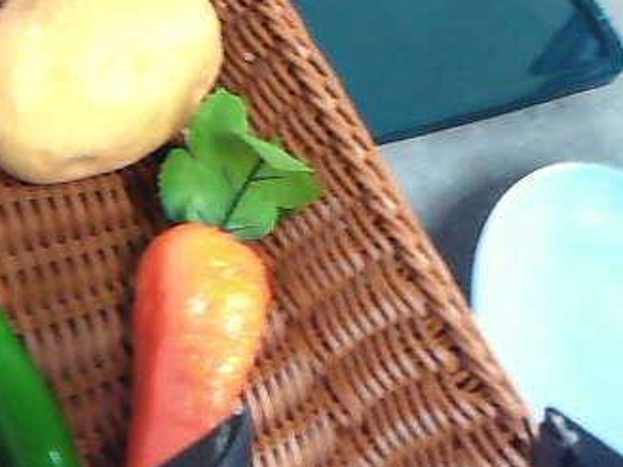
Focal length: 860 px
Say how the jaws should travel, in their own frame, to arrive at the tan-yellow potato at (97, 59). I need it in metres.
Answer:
0.091 left, 0.038 up, 0.153 forward
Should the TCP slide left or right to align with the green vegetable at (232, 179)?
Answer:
left
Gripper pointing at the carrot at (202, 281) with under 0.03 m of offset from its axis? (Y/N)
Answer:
N.
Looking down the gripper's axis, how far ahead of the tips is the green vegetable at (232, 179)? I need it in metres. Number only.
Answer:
0.159
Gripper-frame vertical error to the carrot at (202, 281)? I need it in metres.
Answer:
0.026 down
